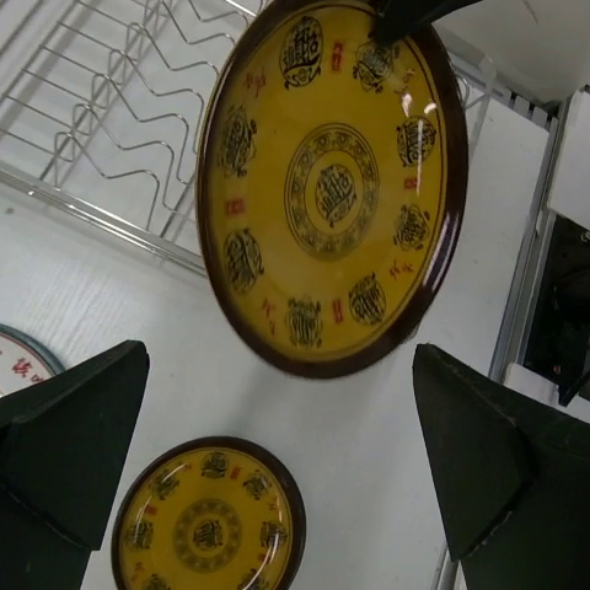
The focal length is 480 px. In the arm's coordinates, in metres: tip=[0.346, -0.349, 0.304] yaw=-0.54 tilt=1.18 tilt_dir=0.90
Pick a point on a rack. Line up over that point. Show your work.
Rack: pixel (89, 128)
Where the gripper would land: (191, 407)
Error right in the picture ≈ -0.109 m
Error up in the picture ≈ 0.248 m
Picture right, in the arm's axes = (cos(yaw), sin(yaw)) = (cos(-0.54), sin(-0.54)) = (0.858, -0.514)
Picture up, in the arm's axes = (-sin(yaw), cos(yaw)) = (0.514, 0.858)
Move = error right × picture right + error up × picture up = -0.109 × (0.858, -0.514) + 0.248 × (0.514, 0.858) = (0.034, 0.269) m
New position = tip + move = (0.346, -0.349) + (0.034, 0.269) = (0.380, -0.080) m
Distance to move = √(0.034² + 0.269²) = 0.271 m
Lined up before moving (within 0.02 m)? 0.271 ≥ 0.02, so no
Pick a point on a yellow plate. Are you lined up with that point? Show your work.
Yellow plate: pixel (332, 171)
Where the gripper would land: (191, 407)
Error right in the picture ≈ 0.028 m
Error up in the picture ≈ 0.080 m
Picture right, in the arm's axes = (cos(yaw), sin(yaw)) = (cos(-0.54), sin(-0.54)) = (0.858, -0.514)
Picture up, in the arm's axes = (-sin(yaw), cos(yaw)) = (0.514, 0.858)
Move = error right × picture right + error up × picture up = 0.028 × (0.858, -0.514) + 0.080 × (0.514, 0.858) = (0.065, 0.054) m
New position = tip + move = (0.346, -0.349) + (0.065, 0.054) = (0.411, -0.295) m
Distance to move = √(0.065² + 0.054²) = 0.085 m
Lined up (within 0.02 m)? 0.085 ≥ 0.02, so no
